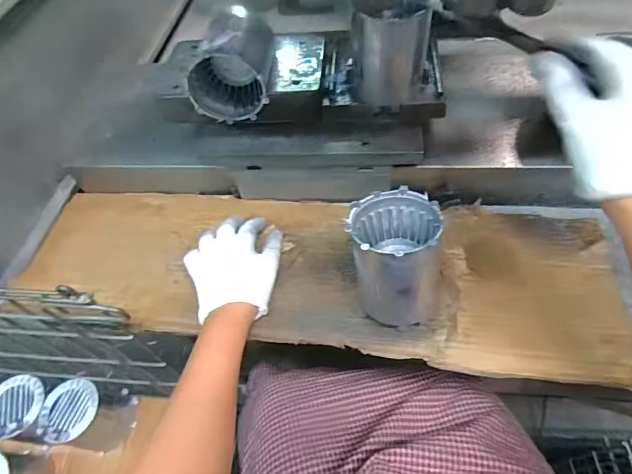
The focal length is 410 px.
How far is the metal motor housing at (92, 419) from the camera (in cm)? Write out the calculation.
Endpoints: (37, 417), (135, 417)
Actual size: about 15.7 cm
Size in pixels = 135 - 37 = 98 px
Distance from the camera = focal length * actual size / size in pixels = 410 * 15.7 / 98 = 65.7 cm
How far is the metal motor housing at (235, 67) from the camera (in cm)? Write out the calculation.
Endpoints: (230, 10), (230, 123)
Actual size: about 14.3 cm
Size in pixels = 123 - 10 = 113 px
Distance from the camera = focal length * actual size / size in pixels = 410 * 14.3 / 113 = 51.9 cm
